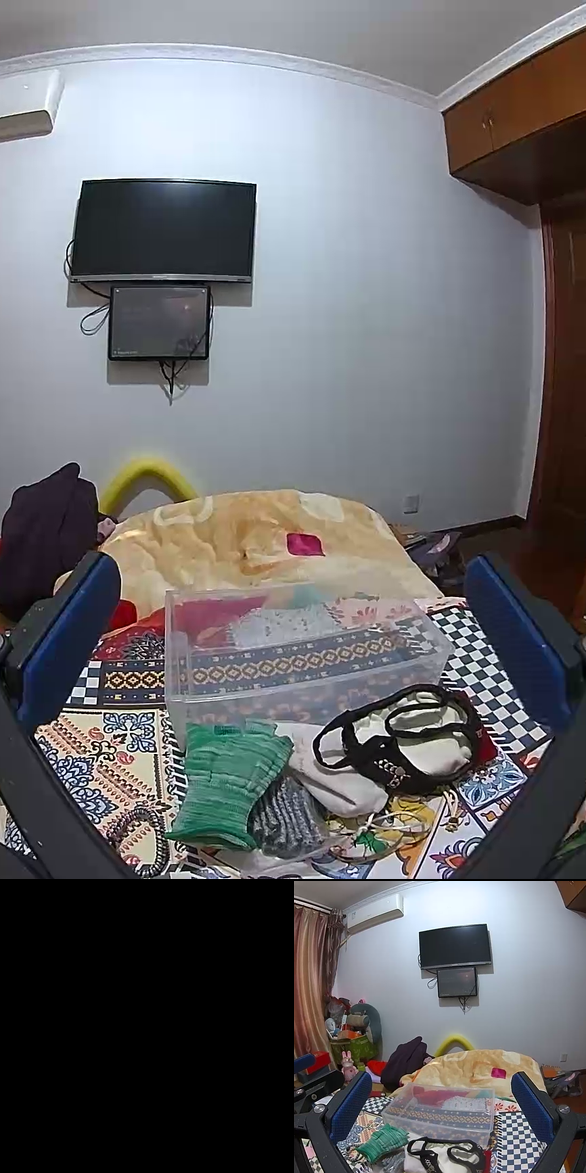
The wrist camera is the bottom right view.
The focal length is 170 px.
Give me the range from the camera to the green knit glove at (382,1144). Reply in plain English.
The green knit glove at (382,1144) sits about 0.26 m away.
Tell me the distance between the camera and point (514,1019). Reply in plain English.
That's 1.60 m.
Guess how far point (529,934) is from the lens. Reply in plain English.
About 1.38 m.
Is distance camera to point (351,1050) smaller than 2.9 m? Return a boolean.
true
In terms of distance from the camera, by what margin does point (518,894) exceed point (310,1068)? Reply in plain English.
Just about 0.38 m.
What's the depth of point (371,921) in this frame? Reply in plain English.
1.70 m, roughly.
Q: distance between the green knit glove at (382,1144) and point (529,934)? Reply in plain English.
About 1.97 m apart.
Find the depth of point (334,918). Reply in plain English.
It's 1.64 m away.
